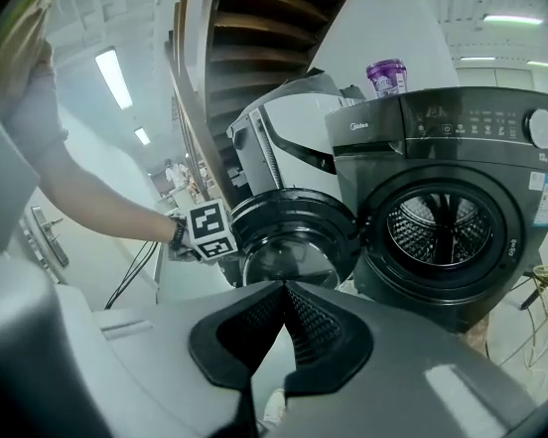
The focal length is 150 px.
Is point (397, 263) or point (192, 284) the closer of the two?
point (397, 263)

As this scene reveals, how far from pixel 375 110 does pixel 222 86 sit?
1.428 meters

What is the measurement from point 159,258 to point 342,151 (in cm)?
254.1

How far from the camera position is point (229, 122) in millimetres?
1561

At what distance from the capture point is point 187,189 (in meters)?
3.519

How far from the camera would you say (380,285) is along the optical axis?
0.527 m

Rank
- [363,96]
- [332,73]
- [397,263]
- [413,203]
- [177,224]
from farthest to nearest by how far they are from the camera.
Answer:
[332,73], [363,96], [413,203], [397,263], [177,224]

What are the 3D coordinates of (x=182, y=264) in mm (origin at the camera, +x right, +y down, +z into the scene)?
(-1125, 567, 1682)

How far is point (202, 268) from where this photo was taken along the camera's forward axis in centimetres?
149.2

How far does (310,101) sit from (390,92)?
33.0 cm

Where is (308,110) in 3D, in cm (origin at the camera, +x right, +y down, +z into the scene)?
(13.8, -45.2, 52.8)

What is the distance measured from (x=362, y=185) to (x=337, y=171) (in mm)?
91

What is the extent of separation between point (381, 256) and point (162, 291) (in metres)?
1.912

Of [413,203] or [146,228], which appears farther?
[413,203]

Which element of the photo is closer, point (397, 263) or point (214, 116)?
point (397, 263)

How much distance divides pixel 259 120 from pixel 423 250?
100.0cm

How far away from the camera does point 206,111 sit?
3.896 feet

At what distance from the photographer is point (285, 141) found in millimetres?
643

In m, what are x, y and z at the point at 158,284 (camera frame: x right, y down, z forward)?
(-1.320, 0.757, 1.440)

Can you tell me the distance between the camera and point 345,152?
35.4 cm

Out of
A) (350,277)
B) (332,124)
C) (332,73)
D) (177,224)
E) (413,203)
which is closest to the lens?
(177,224)

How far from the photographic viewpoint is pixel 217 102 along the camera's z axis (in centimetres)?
123.9

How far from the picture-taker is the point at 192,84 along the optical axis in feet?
3.570
